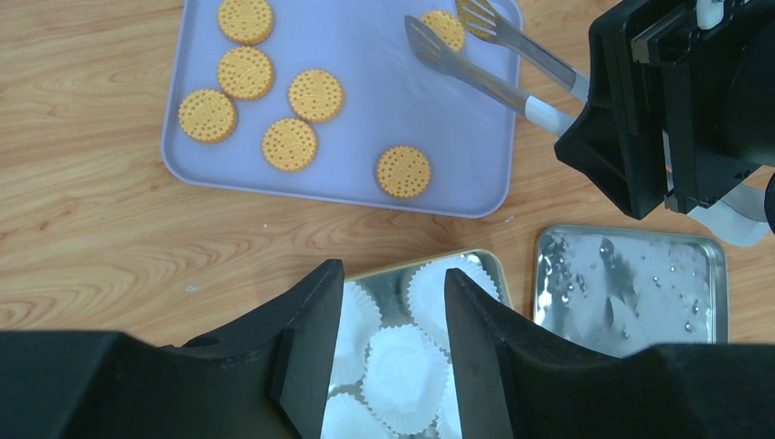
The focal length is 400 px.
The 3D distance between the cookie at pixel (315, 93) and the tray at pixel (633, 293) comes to 35 cm.
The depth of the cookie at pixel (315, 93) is 35 cm.
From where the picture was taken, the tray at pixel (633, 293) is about 37 cm away.
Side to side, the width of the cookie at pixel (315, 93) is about 5 cm.
